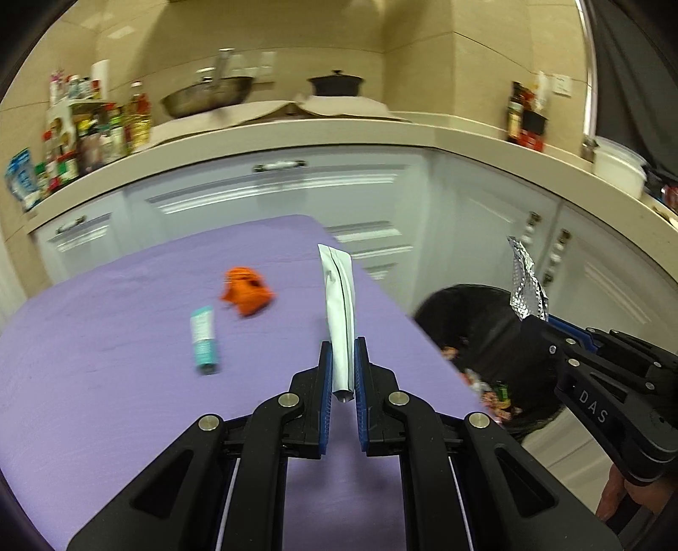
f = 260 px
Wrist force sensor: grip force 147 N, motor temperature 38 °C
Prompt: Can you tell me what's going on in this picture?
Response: A black gripper is working over a purple-covered table in a kitchen with pale cabinets, while a second gripper is visible on the right.

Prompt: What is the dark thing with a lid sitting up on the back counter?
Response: It is a black cooking pot.

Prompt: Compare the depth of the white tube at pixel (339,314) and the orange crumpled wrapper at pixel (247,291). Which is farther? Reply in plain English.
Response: The orange crumpled wrapper is the more distant one.

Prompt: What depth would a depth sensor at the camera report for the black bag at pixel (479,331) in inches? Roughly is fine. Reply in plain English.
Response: 17 inches from the camera.

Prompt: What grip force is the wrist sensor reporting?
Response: 147 N

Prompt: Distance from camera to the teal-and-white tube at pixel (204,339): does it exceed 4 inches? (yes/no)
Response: yes

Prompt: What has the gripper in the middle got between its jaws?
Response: It is holding a thin, whitish strip that looks like a wrapper or a piece of paper.

